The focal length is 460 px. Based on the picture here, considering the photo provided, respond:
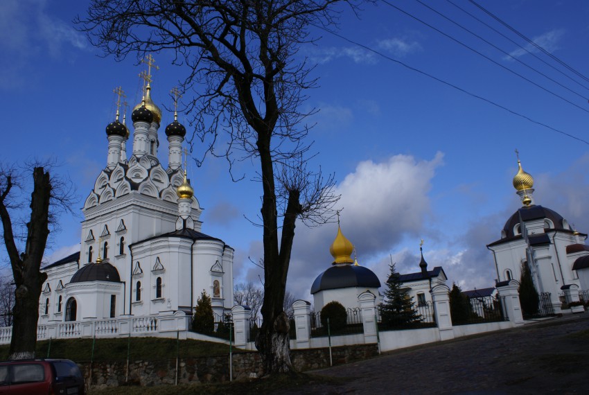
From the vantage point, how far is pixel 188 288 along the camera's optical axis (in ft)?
94.2

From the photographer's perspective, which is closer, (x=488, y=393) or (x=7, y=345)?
(x=488, y=393)

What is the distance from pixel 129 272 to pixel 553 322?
25.0 metres

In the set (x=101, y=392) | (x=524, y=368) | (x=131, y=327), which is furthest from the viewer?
(x=131, y=327)

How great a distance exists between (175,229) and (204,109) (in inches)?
1017

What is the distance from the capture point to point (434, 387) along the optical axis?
23.6ft

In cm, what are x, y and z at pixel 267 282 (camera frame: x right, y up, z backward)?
(-49, -157, -860)

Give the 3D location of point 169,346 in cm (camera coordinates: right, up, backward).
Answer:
(-553, -657, -2053)

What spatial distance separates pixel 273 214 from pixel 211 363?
790 cm

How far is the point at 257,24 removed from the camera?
8648 mm

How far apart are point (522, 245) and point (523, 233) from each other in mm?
1109

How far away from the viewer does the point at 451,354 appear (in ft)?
35.4

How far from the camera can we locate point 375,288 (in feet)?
81.0

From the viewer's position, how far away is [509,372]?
752 centimetres

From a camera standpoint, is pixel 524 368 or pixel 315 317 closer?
pixel 524 368

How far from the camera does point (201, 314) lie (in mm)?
23031

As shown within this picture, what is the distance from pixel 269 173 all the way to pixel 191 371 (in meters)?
8.55

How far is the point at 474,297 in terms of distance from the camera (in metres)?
19.9

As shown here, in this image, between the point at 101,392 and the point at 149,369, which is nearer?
the point at 101,392

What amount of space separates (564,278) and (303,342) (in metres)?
22.1

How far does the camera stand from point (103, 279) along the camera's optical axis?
2938cm

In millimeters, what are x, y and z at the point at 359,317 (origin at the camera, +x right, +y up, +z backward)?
(2511, -4610, -17797)

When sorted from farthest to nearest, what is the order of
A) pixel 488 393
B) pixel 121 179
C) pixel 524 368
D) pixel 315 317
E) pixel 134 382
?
pixel 121 179 > pixel 315 317 > pixel 134 382 > pixel 524 368 > pixel 488 393
